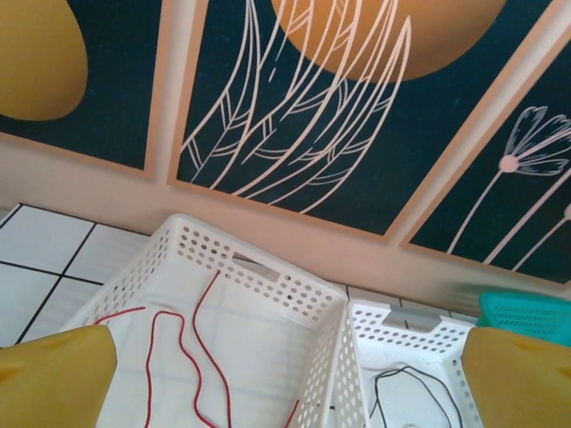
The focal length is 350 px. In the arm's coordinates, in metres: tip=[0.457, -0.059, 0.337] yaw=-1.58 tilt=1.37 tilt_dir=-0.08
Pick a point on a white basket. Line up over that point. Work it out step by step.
White basket: pixel (270, 325)
Going straight down, the gripper lands: below the image
Offset right in the image ~ 0.092 m
Offset up in the image ~ 0.228 m
Image right, in the arm's axes = (cos(yaw), sin(yaw)) = (cos(-1.58), sin(-1.58)) = (-0.009, -1.000)
Image up, in the arm's axes = (-sin(yaw), cos(yaw)) = (1.000, -0.009)
Move = offset right * image right + offset up * image up = 0.092 * (-0.009, -1.000) + 0.228 * (1.000, -0.009) = (0.227, -0.094) m
Target = tip + move = (0.457, -0.059) + (0.227, -0.094) = (0.684, -0.153) m
Length of the move = sqrt(0.227**2 + (-0.094)**2) = 0.246 m
Lined up to begin with (within 0.02 m)? 0.246 >= 0.02, so no
